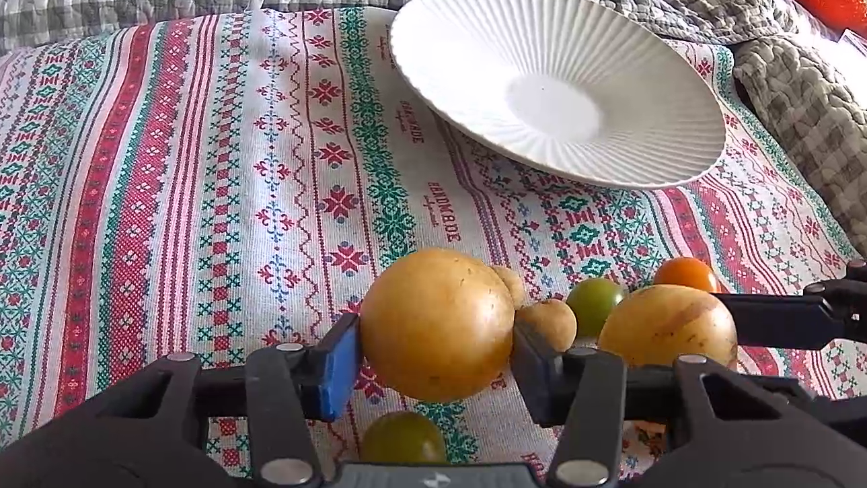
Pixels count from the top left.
The span of the tan round fruit at pixel column 437, row 314 from edge to edge is 45 mm.
As the crow flies, the tan round fruit at pixel column 437, row 314 to the white ribbed plate at pixel column 542, row 73 is 237 mm.
In the depth comparison of the tan round fruit at pixel column 437, row 314 and the white ribbed plate, the closer one is the tan round fruit.
The green tomato at pixel column 400, row 438 sits 144 mm from the camera.
